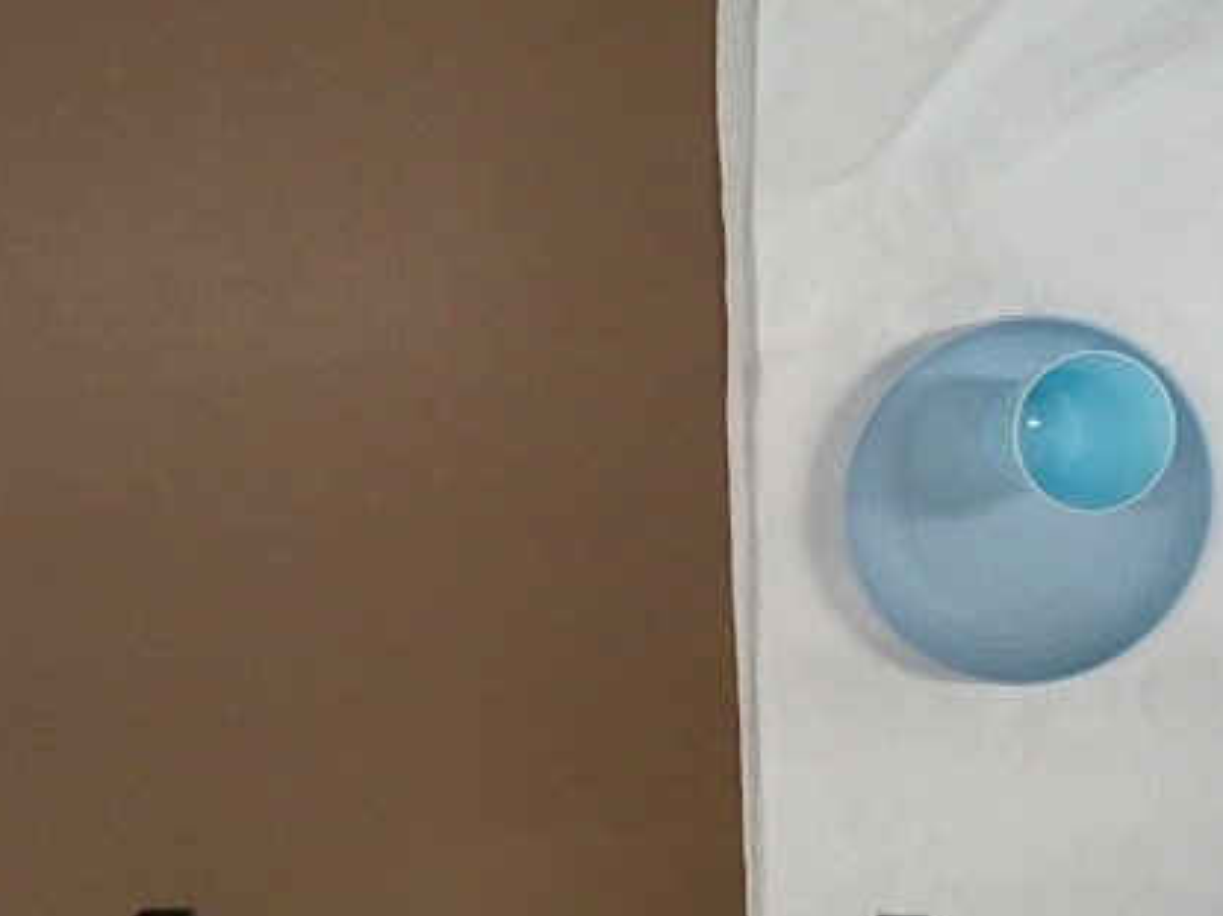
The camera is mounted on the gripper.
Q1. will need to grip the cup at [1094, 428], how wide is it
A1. approx. 9 centimeters

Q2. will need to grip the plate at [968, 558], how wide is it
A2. approx. 20 centimeters

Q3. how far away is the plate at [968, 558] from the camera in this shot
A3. approx. 63 centimeters

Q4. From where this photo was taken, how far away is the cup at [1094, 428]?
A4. approx. 59 centimeters

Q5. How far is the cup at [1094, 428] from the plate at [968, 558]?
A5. approx. 9 centimeters

